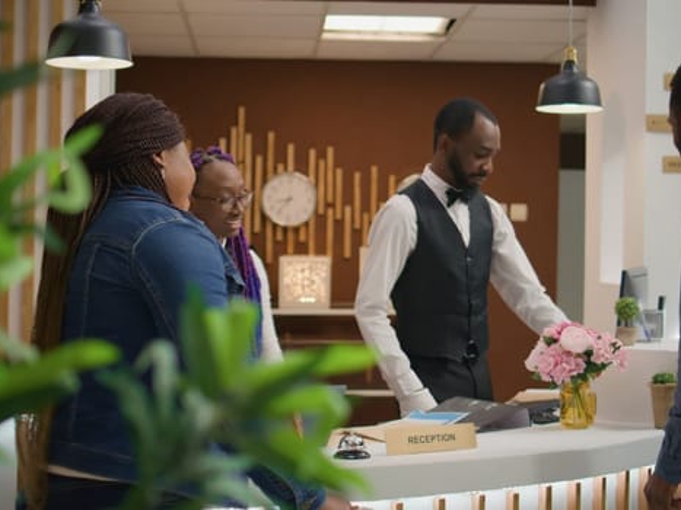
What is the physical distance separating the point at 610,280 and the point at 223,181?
11.3ft

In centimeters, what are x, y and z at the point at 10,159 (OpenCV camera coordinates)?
(-172, -50, 565)

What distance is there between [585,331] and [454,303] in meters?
0.75

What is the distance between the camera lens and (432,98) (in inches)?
333

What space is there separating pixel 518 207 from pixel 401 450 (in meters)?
6.04

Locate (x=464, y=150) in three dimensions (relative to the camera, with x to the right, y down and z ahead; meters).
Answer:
(0.41, -0.35, 3.62)

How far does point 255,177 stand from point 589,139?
9.63 feet

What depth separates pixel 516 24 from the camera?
7054 millimetres

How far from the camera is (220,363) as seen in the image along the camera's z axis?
1.46 feet

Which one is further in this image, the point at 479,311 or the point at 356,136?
the point at 356,136

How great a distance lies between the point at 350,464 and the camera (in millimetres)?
2528

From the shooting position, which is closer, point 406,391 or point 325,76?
point 406,391

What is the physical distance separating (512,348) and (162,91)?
11.1 ft

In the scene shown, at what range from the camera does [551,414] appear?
332cm

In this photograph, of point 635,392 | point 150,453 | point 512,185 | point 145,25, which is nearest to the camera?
point 150,453

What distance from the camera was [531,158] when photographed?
8533 mm

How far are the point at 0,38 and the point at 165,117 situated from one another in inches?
171

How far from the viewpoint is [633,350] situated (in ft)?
10.8

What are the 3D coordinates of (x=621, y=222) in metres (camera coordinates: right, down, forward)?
(1.56, -0.18, 6.03)

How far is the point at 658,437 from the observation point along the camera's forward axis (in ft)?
10.1

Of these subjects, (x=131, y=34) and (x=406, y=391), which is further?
(x=131, y=34)

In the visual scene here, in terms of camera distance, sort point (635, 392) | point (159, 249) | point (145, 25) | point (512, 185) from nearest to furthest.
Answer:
point (159, 249), point (635, 392), point (145, 25), point (512, 185)

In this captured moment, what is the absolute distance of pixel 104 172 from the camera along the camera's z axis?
172 cm
